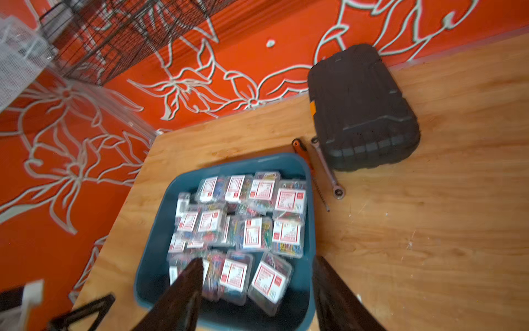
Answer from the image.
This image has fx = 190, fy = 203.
The Euclidean distance from the gripper fingertips to the silver wrench seen at (339, 191) is 27.6 cm.
For the TCP to aim directly at the shallow teal plastic tray seen at (221, 315), the required in-plane correction is 6.1 cm left and 24.5 cm down.
The black case seen at (368, 132) lies to the gripper's right.
